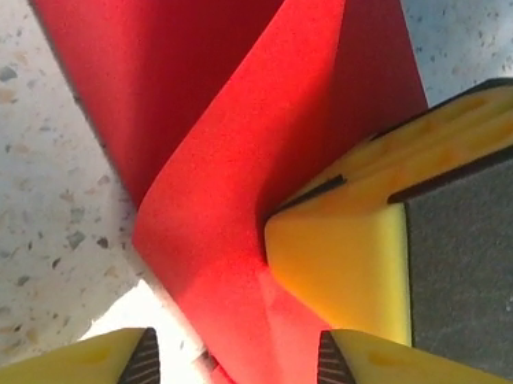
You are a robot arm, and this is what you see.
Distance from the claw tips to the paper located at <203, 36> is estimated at 63 mm.
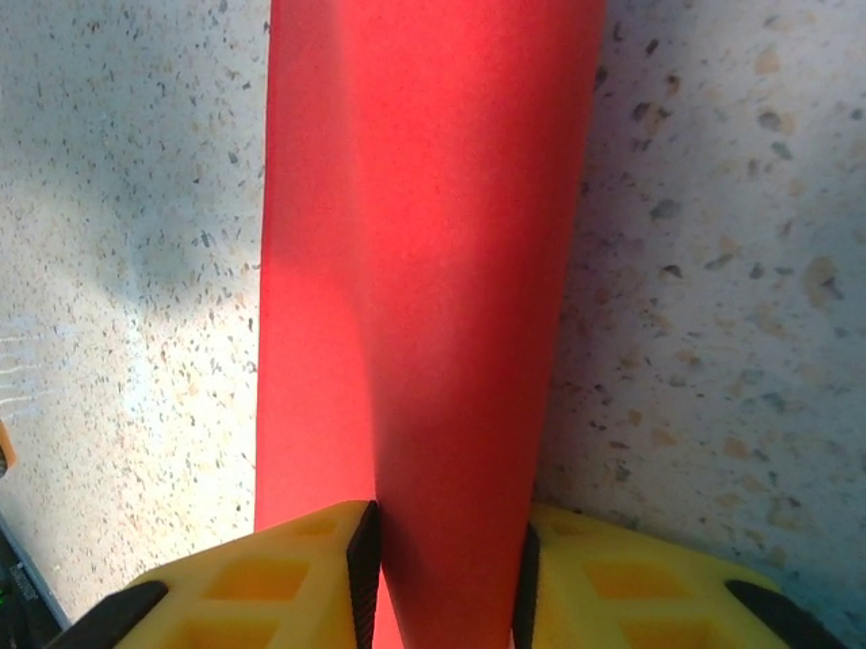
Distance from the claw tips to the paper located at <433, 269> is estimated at 48 mm.
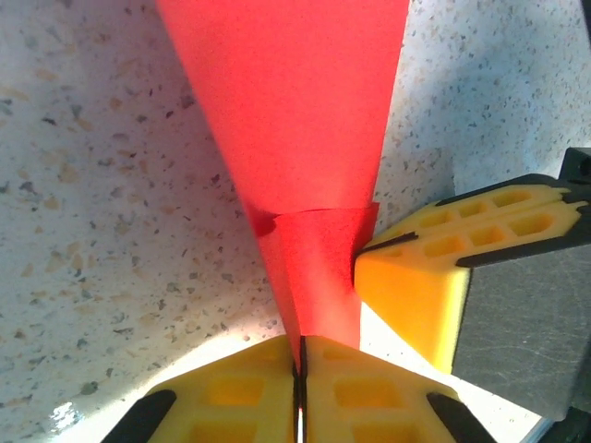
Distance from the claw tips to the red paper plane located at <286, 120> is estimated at 63 mm.
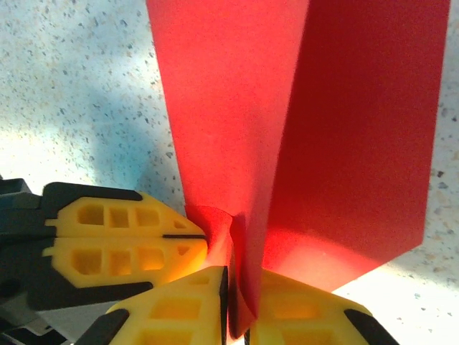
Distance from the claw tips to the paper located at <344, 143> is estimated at 57 mm.
